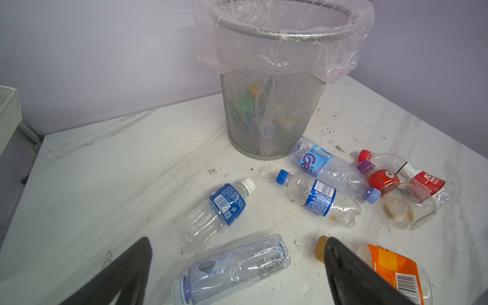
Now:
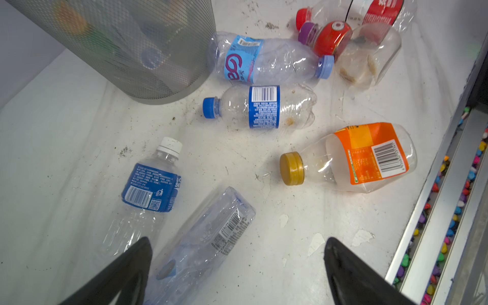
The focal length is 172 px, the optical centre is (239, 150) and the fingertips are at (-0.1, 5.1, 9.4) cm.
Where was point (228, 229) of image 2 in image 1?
[270, 260]
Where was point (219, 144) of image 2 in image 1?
[276, 203]
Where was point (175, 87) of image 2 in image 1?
[263, 152]
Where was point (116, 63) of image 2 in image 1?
[242, 122]
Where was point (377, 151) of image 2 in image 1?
[399, 278]
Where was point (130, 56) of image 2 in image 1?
[256, 124]
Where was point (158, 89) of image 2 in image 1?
[251, 147]
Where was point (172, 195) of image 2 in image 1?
[237, 216]
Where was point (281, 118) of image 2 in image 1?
[330, 211]
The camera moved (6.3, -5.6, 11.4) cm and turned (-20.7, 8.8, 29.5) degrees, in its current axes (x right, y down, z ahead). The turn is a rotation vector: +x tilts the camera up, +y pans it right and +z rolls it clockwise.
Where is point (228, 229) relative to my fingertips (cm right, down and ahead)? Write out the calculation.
In image 1: (270, 260)
Lens distortion: small
With the camera's turn undone = (270, 260) rotated by (20.7, -8.8, -29.5) degrees = (270, 169)
Shift in y = 169 − 229 = -60 px
Pixels from centre = 169 − 150 = 19 px
Depth = (focal length × move down − pixels from centre × move ahead) / shift = (172 × (-5.6) − 19 × 11.4) / (-60) = (-963.2 − 216.6) / (-60) = -1179.8 / (-60) = 19.7 cm
Right of the camera ≈ -1.3 cm
Down from the camera ≈ 8.5 cm
From the fingertips = (right, down, depth) − fingertips = (-1.3, 8.5, 19.7) − (-0.1, 5.1, 9.4) = (-1.2, 3.4, 10.3) cm
If I closed now, would that point be between the fingertips? no
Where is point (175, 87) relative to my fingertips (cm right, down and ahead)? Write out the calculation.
In image 1: (263, 152)
Lens distortion: small
With the camera's turn undone = (263, 152) rotated by (20.7, -8.8, -29.5) degrees = (219, 84)
Shift in x = 219 − 175 = 44 px
Pixels from centre = 219 − 239 = -20 px
Depth = (focal length × move right − pixels from centre × move ahead) / shift = (172 × 6.3 − (-20) × 11.4) / 44 = (1083.6 − (-228)) / 44 = 1311.6 / 44 = 29.8 cm
Right of the camera ≈ -11.2 cm
Down from the camera ≈ -10.1 cm
From the fingertips = (right, down, depth) − fingertips = (-11.2, -10.1, 29.8) − (-0.1, 5.1, 9.4) = (-11.1, -15.2, 20.4) cm
If I closed now, would that point be between the fingertips? no
